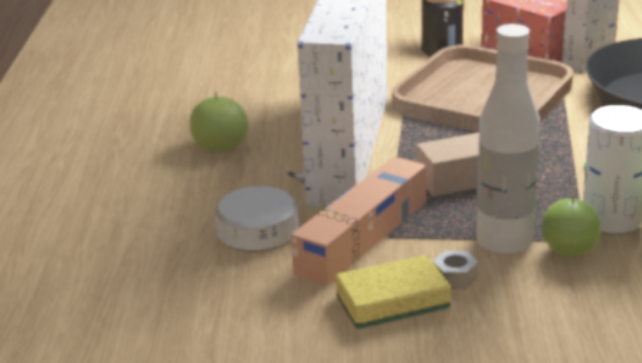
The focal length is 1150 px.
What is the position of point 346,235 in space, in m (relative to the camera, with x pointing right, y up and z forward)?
(0.025, -0.053, 1.133)

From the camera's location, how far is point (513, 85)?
1.090 meters

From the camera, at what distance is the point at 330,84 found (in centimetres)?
119.5

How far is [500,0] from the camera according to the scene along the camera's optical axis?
5.226 feet

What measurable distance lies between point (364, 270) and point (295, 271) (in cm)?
7.8

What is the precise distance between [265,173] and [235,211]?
0.152 m

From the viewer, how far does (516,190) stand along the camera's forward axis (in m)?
1.129

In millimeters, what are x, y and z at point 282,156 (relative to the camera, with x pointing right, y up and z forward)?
(-45, 30, 1380)

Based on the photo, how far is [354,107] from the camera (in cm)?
121.3

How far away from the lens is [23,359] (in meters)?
1.051

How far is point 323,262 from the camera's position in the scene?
1117mm

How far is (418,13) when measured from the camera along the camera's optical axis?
5.882 feet

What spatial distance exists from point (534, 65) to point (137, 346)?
0.744 meters

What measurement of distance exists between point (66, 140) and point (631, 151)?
693 millimetres

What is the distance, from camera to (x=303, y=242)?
1121mm

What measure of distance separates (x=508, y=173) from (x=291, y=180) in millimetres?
300

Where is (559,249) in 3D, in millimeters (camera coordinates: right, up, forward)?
(238, -69, 1135)
